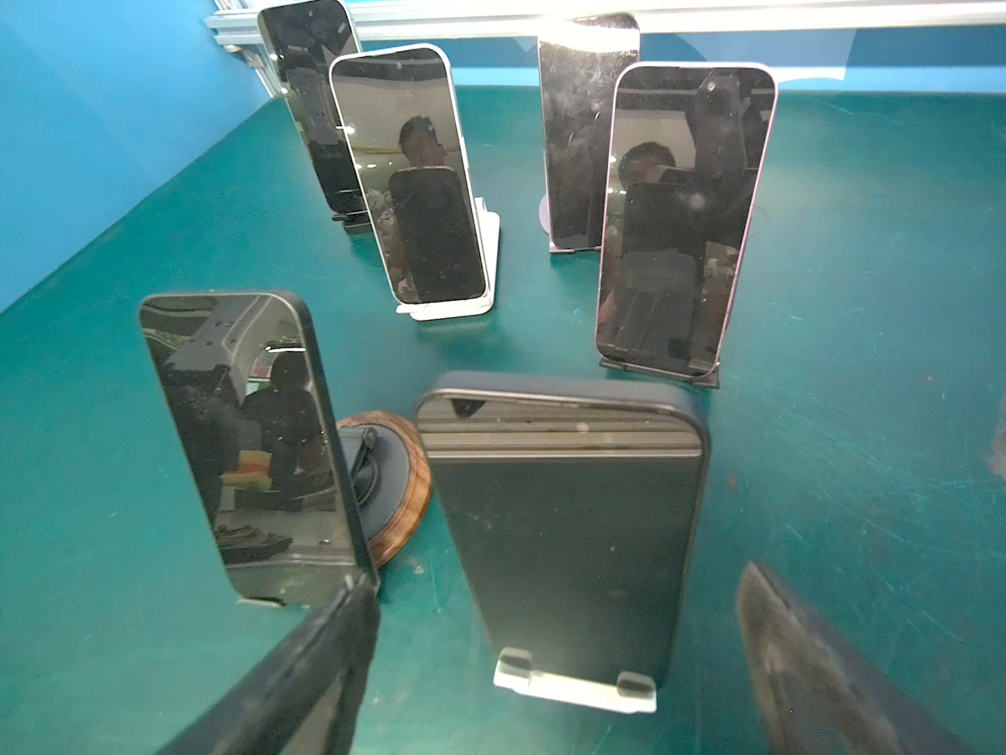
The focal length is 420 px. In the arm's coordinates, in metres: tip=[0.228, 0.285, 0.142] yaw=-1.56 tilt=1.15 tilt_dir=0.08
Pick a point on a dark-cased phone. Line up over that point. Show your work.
Dark-cased phone: at (563, 517)
Where the gripper would land: (577, 638)
Error right in the image ≈ 0.003 m
Error up in the image ≈ 0.020 m
Image right, in the arm's axes = (cos(yaw), sin(yaw)) = (cos(-1.56), sin(-1.56)) = (0.011, -1.000)
Image up, in the arm's axes = (-sin(yaw), cos(yaw)) = (1.000, 0.011)
Move = error right × image right + error up × image up = 0.003 × (0.011, -1.000) + 0.020 × (1.000, 0.011) = (0.020, -0.003) m
Target = tip + move = (0.228, 0.285) + (0.020, -0.003) = (0.248, 0.282) m
Distance to move = √(0.020² + (-0.003)²) = 0.02022 m
Lined up already (within 0.02 m)? 0.02022 ≥ 0.02, so no
